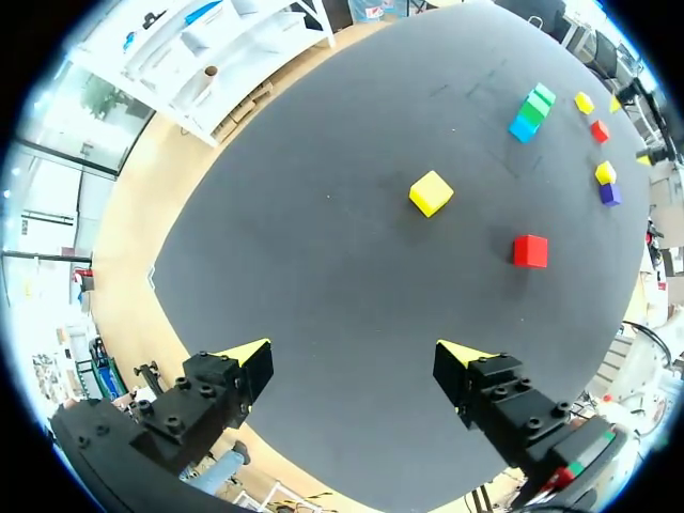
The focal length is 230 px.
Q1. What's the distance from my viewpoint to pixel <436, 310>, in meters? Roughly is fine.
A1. 0.22m

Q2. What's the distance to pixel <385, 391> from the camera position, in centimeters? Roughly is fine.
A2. 22cm

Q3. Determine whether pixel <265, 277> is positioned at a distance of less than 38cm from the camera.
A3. yes

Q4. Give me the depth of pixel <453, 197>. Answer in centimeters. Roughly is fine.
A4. 22cm

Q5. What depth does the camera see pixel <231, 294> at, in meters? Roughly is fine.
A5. 0.26m

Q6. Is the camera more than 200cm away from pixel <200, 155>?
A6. no

